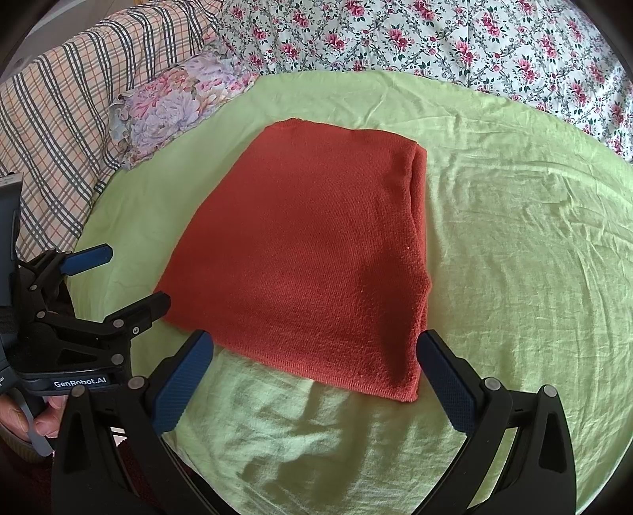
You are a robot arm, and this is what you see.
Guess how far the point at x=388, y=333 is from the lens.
14.2 centimetres
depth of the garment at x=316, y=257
18.8 centimetres
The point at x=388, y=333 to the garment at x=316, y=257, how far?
8.0 centimetres
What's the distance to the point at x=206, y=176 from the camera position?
35.5 centimetres
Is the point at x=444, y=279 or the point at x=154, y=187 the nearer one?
The point at x=444, y=279
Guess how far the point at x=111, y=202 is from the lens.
38.9 centimetres
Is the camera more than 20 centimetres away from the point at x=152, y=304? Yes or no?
No
